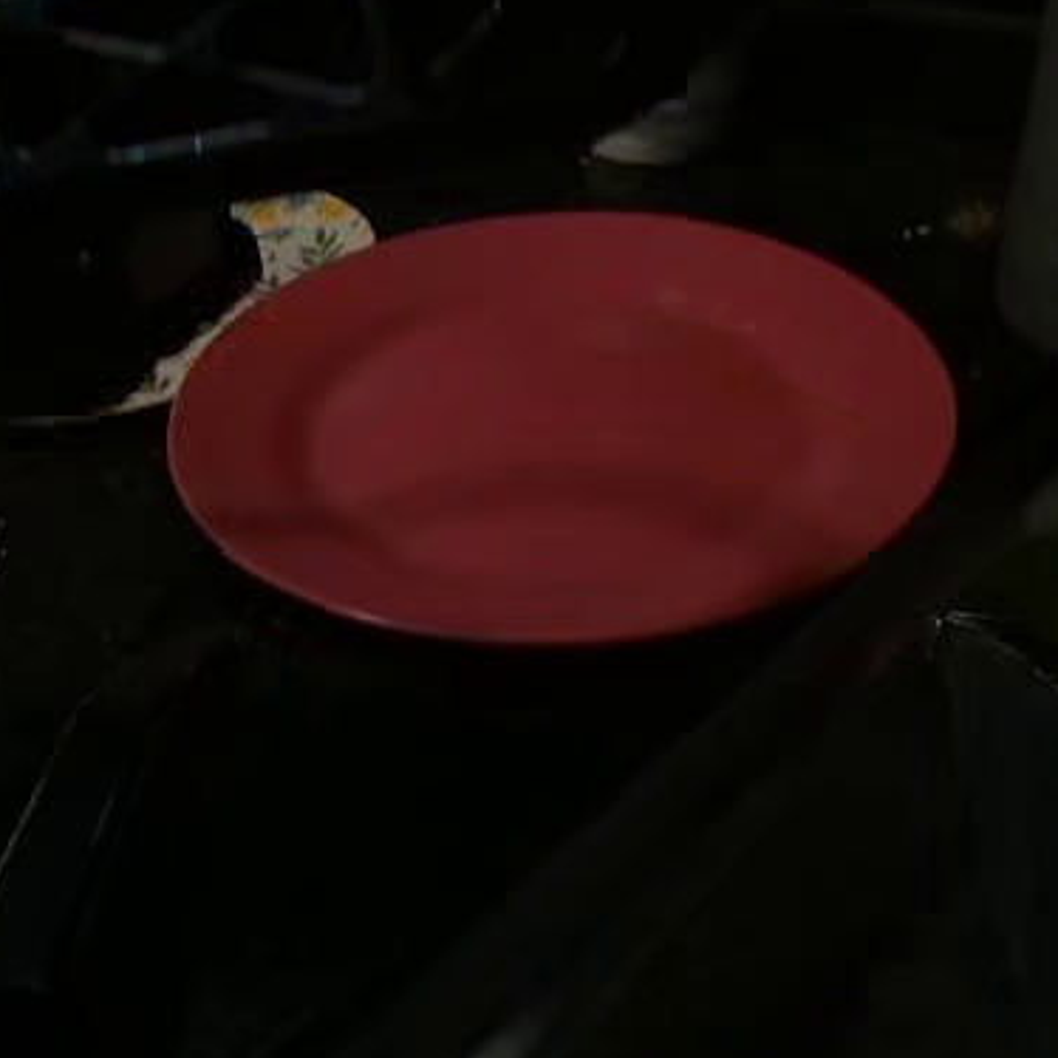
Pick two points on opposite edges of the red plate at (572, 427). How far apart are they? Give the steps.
Physical span ~ 20.9 cm
Endpoints: (171, 427), (951, 427)
Apparent span = 951 - 171 = 780 px
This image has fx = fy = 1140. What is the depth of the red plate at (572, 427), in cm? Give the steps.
Depth = focal length * physical span / apparent span = 1140 * 20.9 / 780 = 30.5 cm
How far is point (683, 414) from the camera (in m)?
0.326
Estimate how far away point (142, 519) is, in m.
0.298
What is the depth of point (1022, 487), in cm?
30.2
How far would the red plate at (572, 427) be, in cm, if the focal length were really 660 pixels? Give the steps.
Depth = focal length * physical span / apparent span = 660 * 20.9 / 780 = 17.7 cm
